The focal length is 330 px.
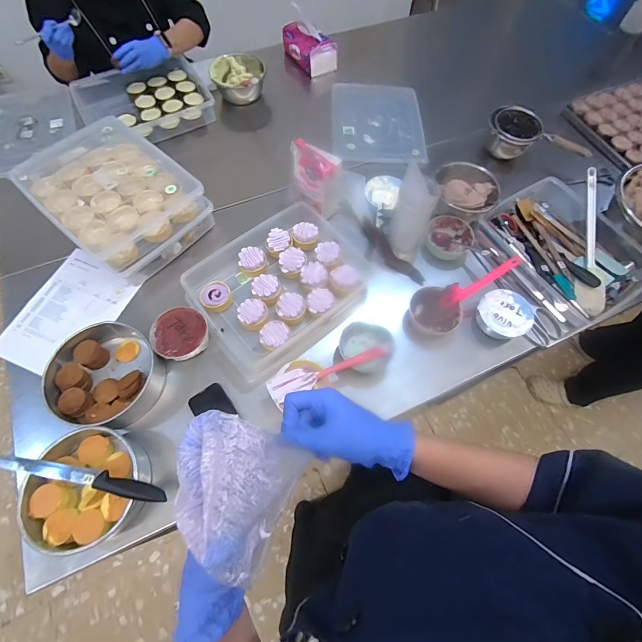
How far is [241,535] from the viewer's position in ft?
0.694

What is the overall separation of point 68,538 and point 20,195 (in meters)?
0.718

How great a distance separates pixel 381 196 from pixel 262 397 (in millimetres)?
601

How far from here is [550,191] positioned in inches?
35.37

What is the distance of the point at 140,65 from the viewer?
37.28 inches

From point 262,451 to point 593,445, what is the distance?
5.370 ft

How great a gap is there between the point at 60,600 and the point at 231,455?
1.461 m

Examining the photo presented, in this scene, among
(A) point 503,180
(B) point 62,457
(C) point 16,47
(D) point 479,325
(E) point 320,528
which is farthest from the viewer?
(C) point 16,47

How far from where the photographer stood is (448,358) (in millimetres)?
733

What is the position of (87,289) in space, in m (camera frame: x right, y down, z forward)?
(-0.555, -0.075, 0.792)

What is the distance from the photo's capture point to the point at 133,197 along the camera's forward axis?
2.597ft

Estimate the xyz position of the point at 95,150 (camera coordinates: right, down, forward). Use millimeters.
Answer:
(-547, -415, 812)

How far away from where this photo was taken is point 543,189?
897mm

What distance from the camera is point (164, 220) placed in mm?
749

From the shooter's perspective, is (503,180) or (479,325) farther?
(503,180)

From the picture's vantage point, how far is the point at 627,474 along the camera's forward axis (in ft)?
0.964

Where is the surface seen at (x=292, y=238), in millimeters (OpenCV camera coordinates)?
(-69, -202, 821)

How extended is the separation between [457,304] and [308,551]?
1.057 m

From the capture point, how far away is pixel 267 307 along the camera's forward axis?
2.473 feet

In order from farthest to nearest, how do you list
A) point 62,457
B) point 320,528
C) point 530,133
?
point 320,528, point 530,133, point 62,457

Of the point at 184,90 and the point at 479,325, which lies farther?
the point at 184,90

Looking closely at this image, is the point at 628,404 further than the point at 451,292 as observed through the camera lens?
Yes

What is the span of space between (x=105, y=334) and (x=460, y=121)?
1389 millimetres
